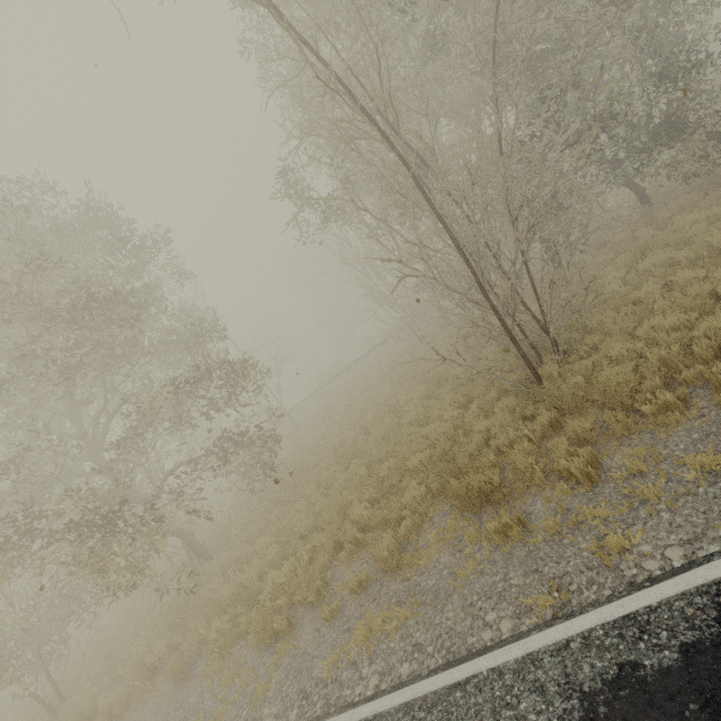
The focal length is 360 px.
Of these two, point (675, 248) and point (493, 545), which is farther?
point (675, 248)

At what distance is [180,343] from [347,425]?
795 cm

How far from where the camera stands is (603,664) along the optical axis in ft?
10.7

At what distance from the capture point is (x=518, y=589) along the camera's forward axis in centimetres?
461

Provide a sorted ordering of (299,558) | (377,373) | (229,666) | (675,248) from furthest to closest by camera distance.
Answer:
(377,373), (675,248), (299,558), (229,666)

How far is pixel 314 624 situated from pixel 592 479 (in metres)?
5.45

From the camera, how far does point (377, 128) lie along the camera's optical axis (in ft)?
20.9

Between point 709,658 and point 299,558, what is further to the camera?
point 299,558

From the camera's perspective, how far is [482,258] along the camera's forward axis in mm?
7832

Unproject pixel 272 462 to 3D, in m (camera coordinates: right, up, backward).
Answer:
(-3.41, -3.93, -13.88)

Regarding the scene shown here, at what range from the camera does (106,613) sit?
1720 centimetres

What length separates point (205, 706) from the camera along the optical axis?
6.72m

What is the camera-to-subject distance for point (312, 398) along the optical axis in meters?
32.9

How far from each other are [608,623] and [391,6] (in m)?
11.7

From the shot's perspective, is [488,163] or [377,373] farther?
[377,373]

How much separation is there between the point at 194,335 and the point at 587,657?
39.6 feet

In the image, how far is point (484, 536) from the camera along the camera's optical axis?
18.5ft

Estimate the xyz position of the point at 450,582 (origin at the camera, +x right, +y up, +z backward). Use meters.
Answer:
(1.34, -3.32, -5.38)

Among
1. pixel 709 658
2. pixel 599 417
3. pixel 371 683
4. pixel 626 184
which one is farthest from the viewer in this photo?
pixel 626 184

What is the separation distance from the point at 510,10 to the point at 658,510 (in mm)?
8007

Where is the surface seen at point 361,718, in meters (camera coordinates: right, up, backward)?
(0.01, -4.33, -4.36)

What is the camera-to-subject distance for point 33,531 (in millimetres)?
8562

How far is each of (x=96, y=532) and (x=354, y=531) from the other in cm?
555
